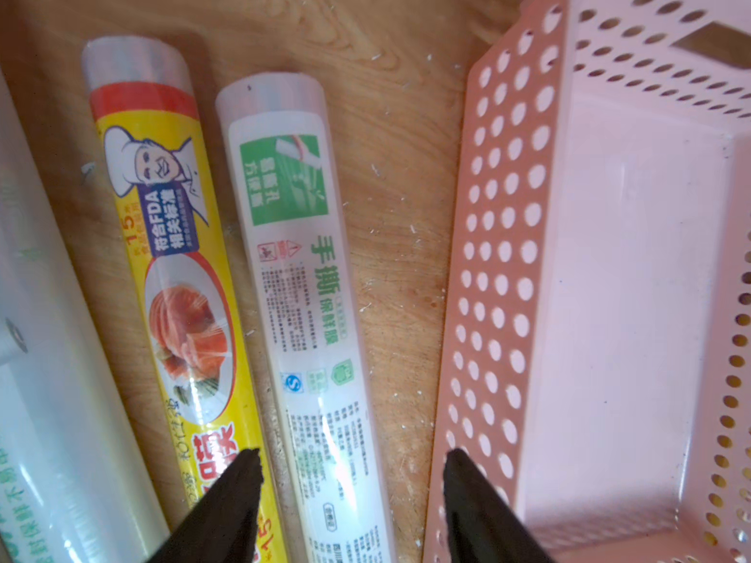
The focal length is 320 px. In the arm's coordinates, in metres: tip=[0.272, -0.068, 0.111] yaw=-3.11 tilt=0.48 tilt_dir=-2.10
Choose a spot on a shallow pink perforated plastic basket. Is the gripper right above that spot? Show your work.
Shallow pink perforated plastic basket: at (624, 377)
Going straight down, the gripper lands at: (314, 389)
Offset right in the picture ≈ 0.242 m
Offset up in the picture ≈ -0.030 m (measured in the arm's xy plane; from this camera angle, the point appears above the landing spot)
Picture right, in the arm's axes = (cos(yaw), sin(yaw)) = (cos(-3.11), sin(-3.11)) = (-1.000, -0.032)
Picture up, in the arm's axes = (-sin(yaw), cos(yaw)) = (0.032, -1.000)
Move = offset right * picture right + offset up * picture up = 0.242 * (-1.000, -0.032) + (-0.030) * (0.032, -1.000) = (-0.243, 0.022) m
Goal = tip + move = (0.272, -0.068) + (-0.243, 0.022) = (0.029, -0.046) m
Length of the move = sqrt((-0.243)^2 + 0.022^2) = 0.244 m
Lined up (within 0.02 m)? 0.244 >= 0.02, so no
